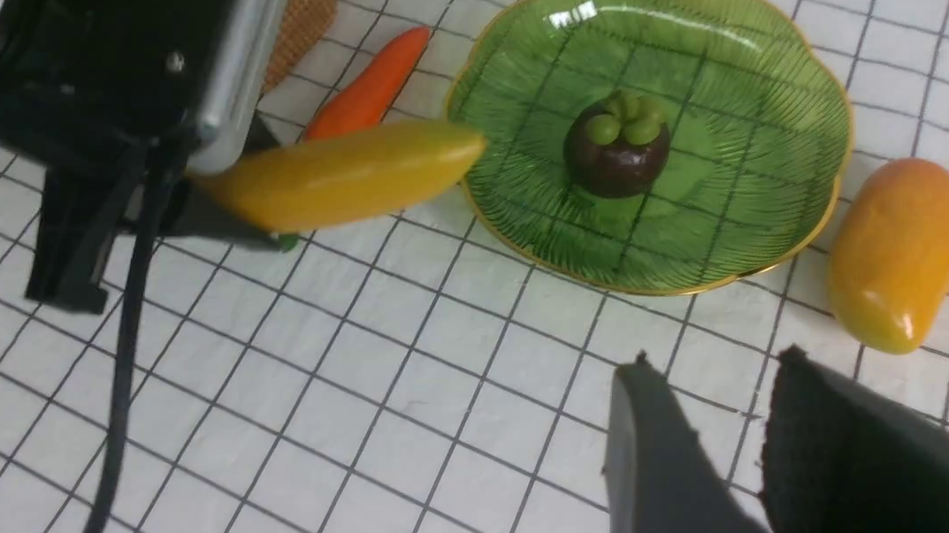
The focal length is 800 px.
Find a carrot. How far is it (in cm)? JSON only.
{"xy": [355, 110], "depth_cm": 54.7}
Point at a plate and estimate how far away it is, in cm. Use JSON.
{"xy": [643, 32], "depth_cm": 57.9}
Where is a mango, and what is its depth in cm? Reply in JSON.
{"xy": [891, 260], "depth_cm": 43.1}
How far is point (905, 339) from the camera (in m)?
0.43
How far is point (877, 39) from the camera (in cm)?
56.5
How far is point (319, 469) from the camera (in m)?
0.46
